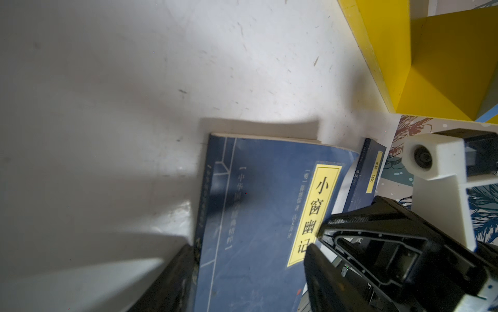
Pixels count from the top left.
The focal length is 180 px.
**Find x, y, z, in cm, such that the yellow label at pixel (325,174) is at the fingertip point plus (x, y, z) along the camera axes x right, y down, z forward.**
(6.4, -3.4, 4.7)

**What are the components, in cm, of the vector that starts at the fingertips and ends at the book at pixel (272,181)? Use camera axes x right, y down, z forward.**
(1.6, -3.4, 1.3)

